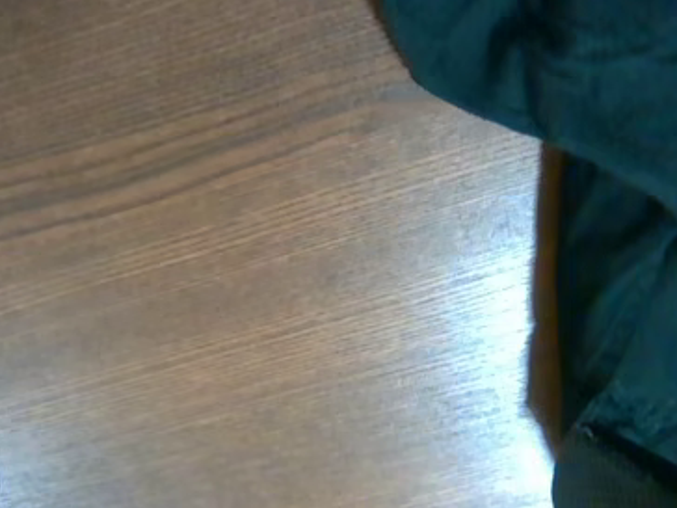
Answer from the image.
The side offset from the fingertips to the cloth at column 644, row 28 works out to 12.6 cm right.
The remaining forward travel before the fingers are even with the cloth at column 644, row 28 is 14.4 cm.
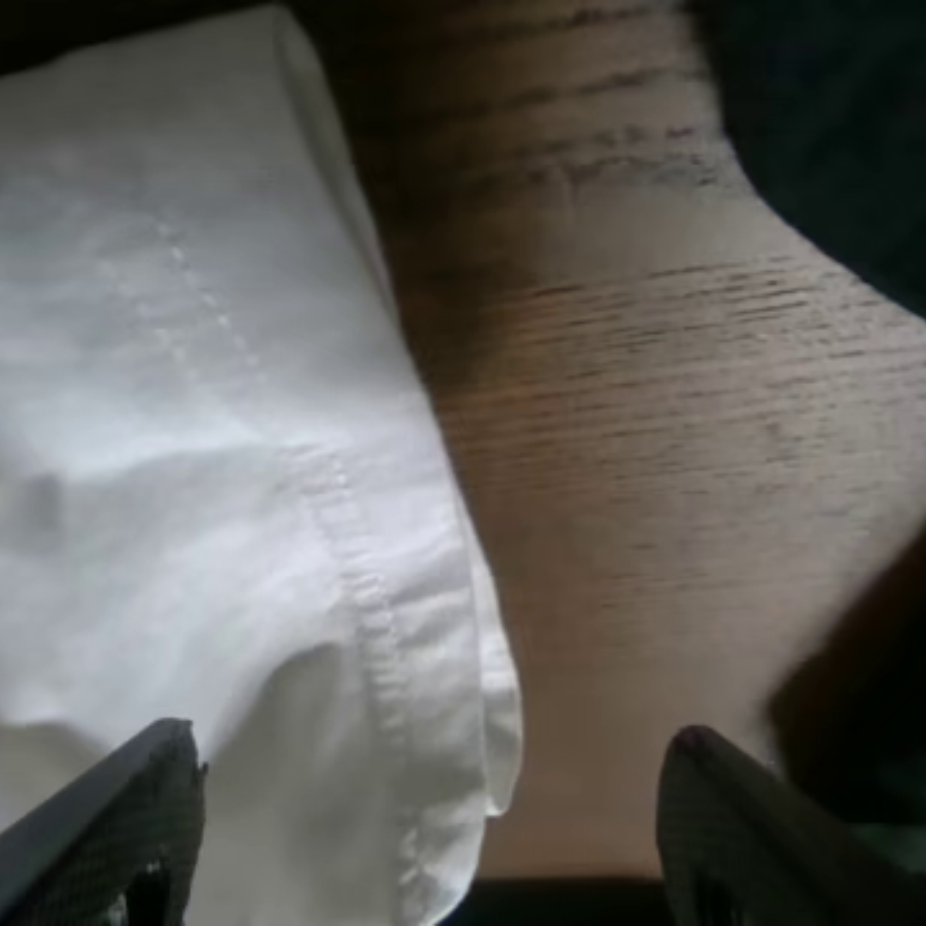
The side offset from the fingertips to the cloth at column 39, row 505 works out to 4.8 cm left.
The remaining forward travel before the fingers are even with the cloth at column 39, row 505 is 1.9 cm.
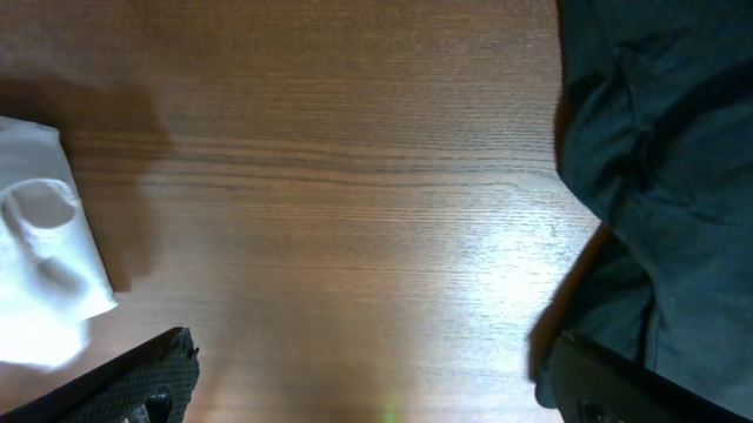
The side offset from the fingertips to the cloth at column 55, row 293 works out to 24.1 cm left.
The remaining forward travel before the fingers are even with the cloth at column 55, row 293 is 16.0 cm.
